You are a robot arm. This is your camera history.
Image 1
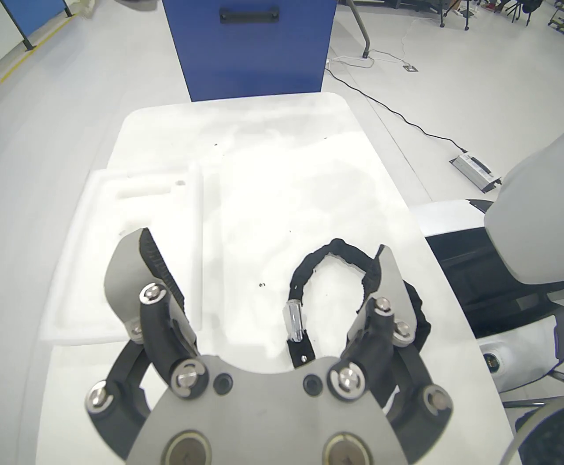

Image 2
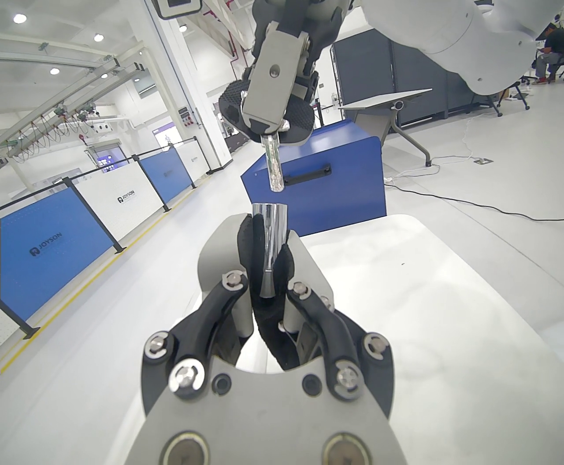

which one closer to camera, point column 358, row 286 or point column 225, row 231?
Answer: point column 225, row 231
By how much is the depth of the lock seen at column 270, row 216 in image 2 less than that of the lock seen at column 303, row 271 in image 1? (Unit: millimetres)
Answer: 196 millimeters
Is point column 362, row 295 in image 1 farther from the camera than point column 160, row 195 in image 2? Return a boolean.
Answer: false
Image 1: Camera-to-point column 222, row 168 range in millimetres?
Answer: 444 millimeters
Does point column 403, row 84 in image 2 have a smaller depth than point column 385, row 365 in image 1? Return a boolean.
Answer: false
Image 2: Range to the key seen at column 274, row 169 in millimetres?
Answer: 129 millimeters
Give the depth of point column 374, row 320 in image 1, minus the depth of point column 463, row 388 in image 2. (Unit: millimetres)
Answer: -151 millimeters
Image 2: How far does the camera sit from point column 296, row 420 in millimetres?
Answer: 52 millimeters
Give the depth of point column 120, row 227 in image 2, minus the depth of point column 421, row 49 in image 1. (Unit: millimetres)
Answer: 1029 millimeters
